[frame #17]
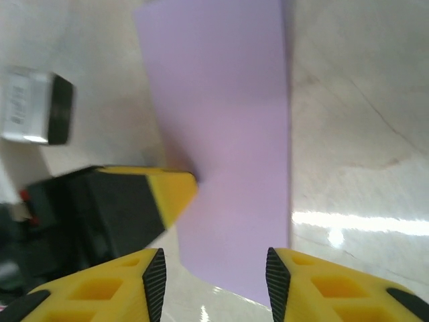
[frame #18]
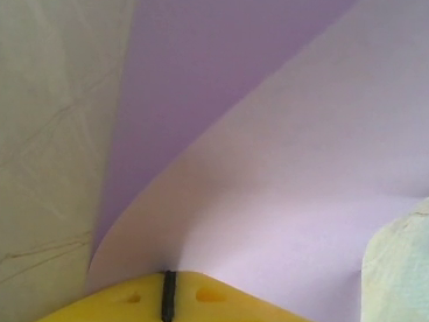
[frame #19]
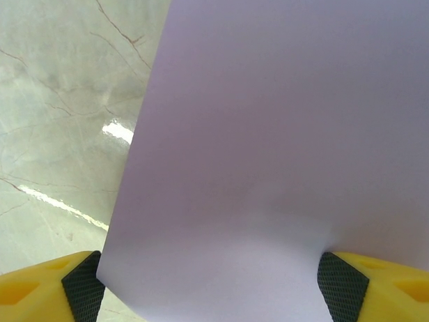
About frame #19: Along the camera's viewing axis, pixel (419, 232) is 8.0 centimeters out.
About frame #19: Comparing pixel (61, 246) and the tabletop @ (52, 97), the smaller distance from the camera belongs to the tabletop @ (52, 97).
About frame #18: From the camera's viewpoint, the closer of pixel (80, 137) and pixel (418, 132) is pixel (80, 137).
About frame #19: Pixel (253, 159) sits 8.2 centimeters from the camera.
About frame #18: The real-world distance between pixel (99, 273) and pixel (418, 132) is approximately 9.5 centimeters.
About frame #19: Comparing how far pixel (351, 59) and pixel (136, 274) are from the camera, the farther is pixel (136, 274).
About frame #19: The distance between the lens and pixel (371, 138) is 7.5 centimeters.
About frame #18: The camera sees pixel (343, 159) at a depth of 11.1 centimeters.
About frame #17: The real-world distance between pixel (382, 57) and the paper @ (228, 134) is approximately 8.8 centimeters.
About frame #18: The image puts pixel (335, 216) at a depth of 12.3 centimeters.
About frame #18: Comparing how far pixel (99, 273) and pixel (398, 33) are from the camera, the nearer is pixel (99, 273).
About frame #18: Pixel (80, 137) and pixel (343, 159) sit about 6.8 centimeters from each other.
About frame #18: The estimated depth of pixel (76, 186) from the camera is 6.7 centimeters.
